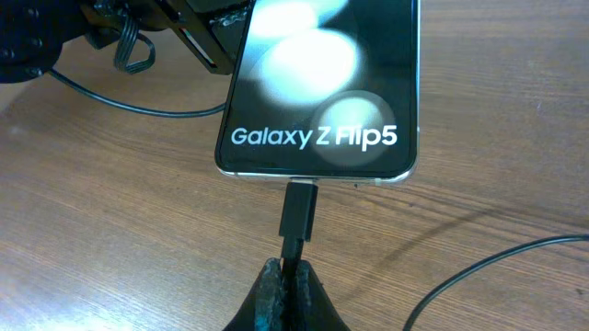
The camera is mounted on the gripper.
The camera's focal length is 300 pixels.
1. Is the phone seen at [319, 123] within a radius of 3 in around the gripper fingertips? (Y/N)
Y
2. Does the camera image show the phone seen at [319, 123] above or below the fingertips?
above
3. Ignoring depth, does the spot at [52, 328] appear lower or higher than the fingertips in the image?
lower
